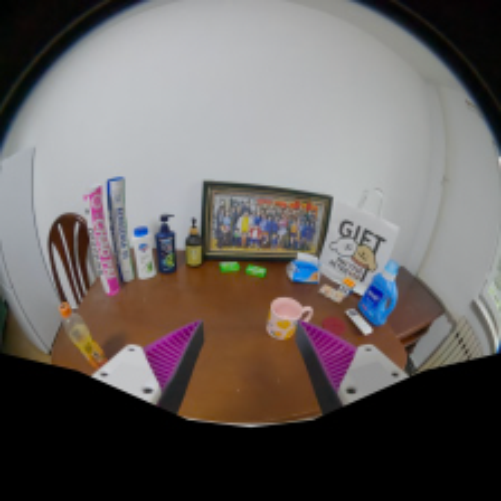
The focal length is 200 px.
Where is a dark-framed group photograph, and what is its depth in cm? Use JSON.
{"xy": [267, 222], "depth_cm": 89.4}
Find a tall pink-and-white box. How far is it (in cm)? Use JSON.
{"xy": [101, 233], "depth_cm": 47.6}
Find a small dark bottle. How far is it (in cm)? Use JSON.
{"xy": [195, 244], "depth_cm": 77.2}
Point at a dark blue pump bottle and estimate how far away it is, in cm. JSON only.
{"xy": [166, 242], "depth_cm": 68.7}
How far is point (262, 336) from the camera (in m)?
0.547
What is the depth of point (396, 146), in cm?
83.8
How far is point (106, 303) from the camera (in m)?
0.533
